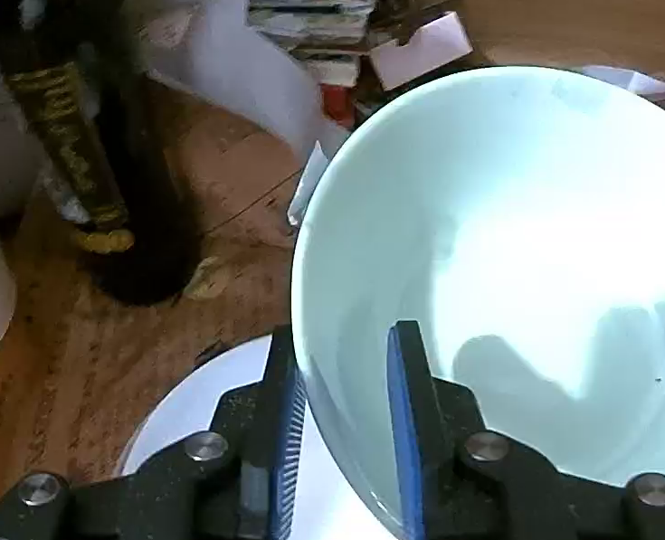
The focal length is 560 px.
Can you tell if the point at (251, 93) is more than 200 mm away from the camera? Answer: Yes.
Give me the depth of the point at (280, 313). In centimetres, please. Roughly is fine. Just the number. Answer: 31
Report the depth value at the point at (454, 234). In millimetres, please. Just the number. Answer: 162
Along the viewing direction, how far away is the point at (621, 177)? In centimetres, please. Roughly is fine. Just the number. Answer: 16
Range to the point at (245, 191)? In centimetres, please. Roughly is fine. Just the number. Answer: 33
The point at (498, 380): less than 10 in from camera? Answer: Yes.
